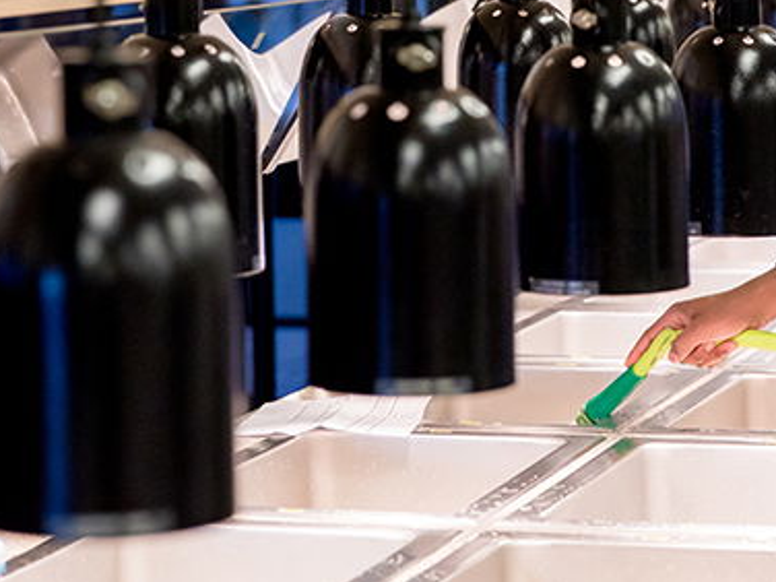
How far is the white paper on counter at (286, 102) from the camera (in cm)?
298.4
